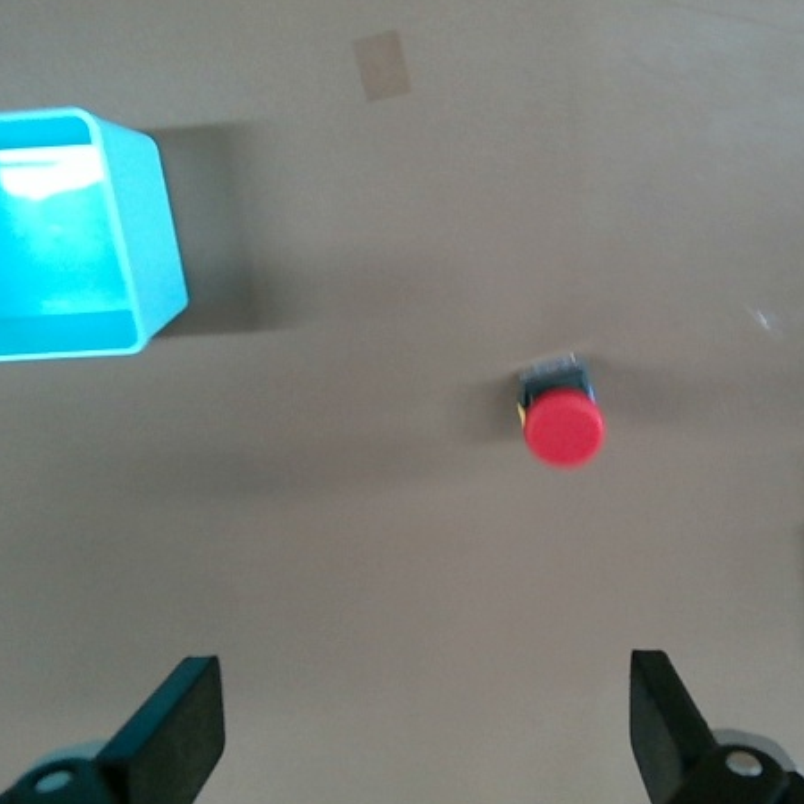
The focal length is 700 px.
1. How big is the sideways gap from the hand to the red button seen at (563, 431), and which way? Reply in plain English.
Should be 2 inches right.
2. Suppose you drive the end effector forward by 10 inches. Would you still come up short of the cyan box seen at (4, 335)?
No.
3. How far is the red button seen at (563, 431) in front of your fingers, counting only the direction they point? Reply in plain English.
7 inches more.
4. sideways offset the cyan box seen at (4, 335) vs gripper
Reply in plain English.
Around 9 inches left.
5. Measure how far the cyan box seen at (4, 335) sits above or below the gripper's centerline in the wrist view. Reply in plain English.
Just 3 inches up.
